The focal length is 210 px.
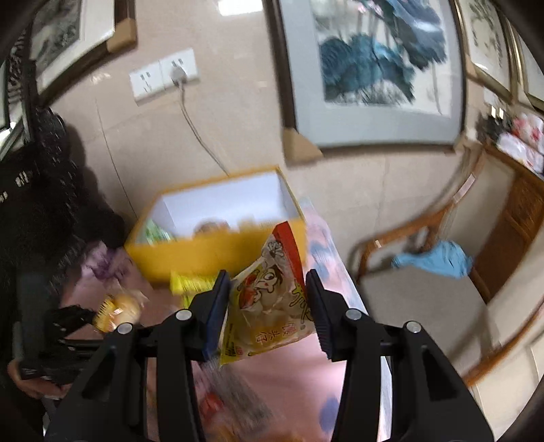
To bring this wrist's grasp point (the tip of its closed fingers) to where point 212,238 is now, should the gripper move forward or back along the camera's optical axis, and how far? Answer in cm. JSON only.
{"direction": "forward", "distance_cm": 18.8}

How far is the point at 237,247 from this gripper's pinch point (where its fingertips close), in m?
0.212

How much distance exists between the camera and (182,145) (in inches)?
18.44

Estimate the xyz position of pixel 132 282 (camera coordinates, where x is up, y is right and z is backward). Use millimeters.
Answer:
(-141, -325, -405)

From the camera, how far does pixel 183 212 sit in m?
0.541

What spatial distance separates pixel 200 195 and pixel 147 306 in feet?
0.997

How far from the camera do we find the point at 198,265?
1.148 feet

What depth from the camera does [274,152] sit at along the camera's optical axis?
0.515 meters

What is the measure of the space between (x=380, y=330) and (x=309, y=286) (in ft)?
0.148

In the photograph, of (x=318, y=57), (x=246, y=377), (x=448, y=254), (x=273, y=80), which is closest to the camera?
(x=246, y=377)

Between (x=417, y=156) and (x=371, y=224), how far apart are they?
12.02 inches

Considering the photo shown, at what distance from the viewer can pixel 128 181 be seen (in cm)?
49.5

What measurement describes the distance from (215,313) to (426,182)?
2.768 ft

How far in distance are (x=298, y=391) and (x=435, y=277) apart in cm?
65.4

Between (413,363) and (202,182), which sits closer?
(413,363)

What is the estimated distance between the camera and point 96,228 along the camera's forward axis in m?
0.471

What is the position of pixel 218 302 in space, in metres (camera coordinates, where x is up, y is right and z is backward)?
(-0.037, -0.024, -0.091)

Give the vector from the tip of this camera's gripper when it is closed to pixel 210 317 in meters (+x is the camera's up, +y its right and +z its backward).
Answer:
(-0.003, -0.026, 0.052)

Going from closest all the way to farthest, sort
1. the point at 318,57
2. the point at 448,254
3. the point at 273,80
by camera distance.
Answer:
the point at 318,57
the point at 273,80
the point at 448,254

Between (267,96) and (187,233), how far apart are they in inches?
15.82

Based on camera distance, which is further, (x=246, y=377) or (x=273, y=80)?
(x=273, y=80)

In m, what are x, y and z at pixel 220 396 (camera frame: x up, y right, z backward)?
(-0.244, -0.069, -0.211)

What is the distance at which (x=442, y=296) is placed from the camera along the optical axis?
1.603 feet

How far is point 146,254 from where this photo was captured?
1.066ft

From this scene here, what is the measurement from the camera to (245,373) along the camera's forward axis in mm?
242

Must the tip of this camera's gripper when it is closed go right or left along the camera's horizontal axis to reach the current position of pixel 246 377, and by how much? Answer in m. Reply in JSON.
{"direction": "left", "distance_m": 0.035}

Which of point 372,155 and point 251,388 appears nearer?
point 251,388
